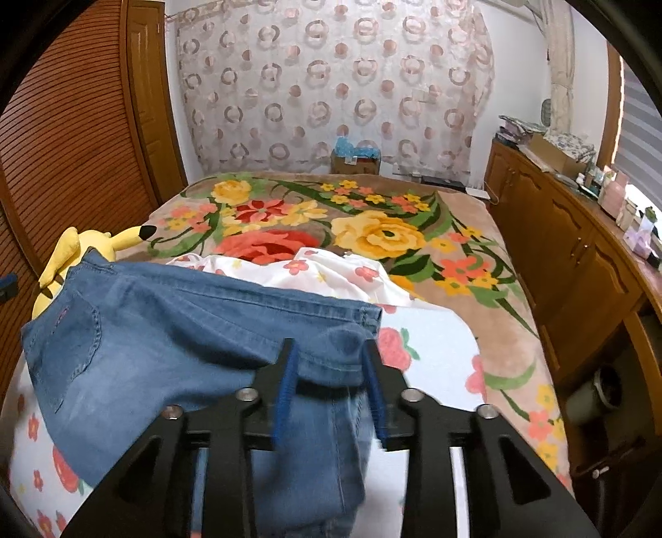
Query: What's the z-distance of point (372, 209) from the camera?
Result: Roughly 0.975 meters.
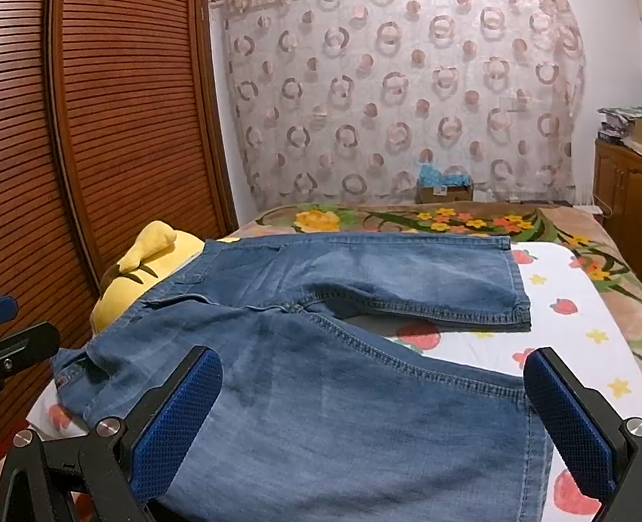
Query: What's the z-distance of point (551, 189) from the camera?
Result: Roughly 1.843 meters.
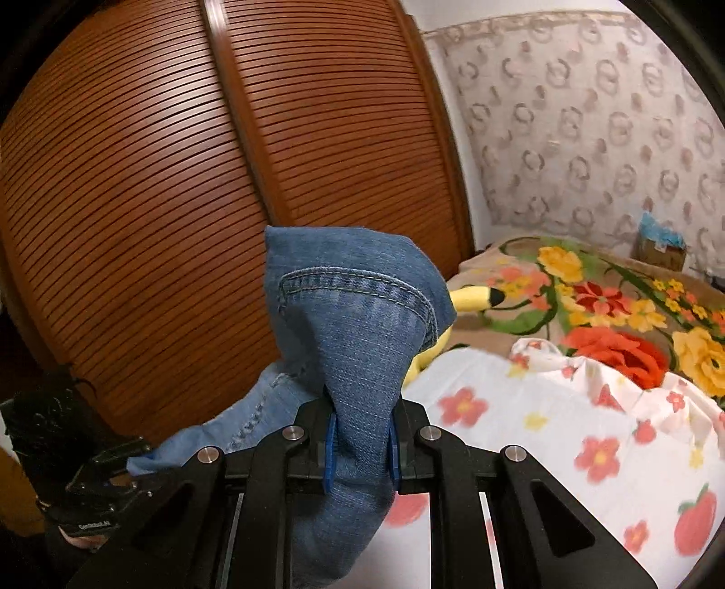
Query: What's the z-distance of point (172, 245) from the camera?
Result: Roughly 0.542 meters.
